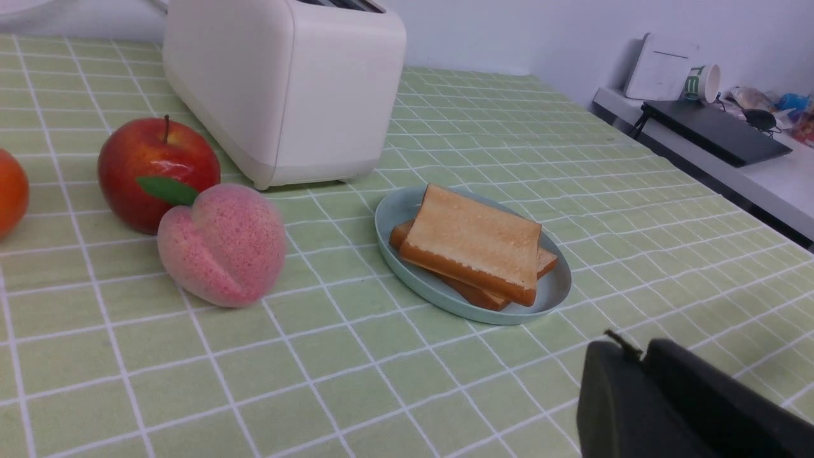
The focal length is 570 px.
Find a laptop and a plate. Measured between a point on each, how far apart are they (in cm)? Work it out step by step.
Laptop: at (719, 130), depth ~ 123.6 cm
Plate: at (394, 217), depth ~ 53.6 cm
Offset in the image plane ~ 70.8 cm
Depth offset = 123.6 - 53.6 = 70.0 cm
Total distance = sqrt(offset in the image plane**2 + depth offset**2) = sqrt(70.8**2 + 70.0**2) = 99.6 cm
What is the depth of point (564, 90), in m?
1.198
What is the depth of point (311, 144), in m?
0.489
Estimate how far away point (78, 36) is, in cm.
66.7
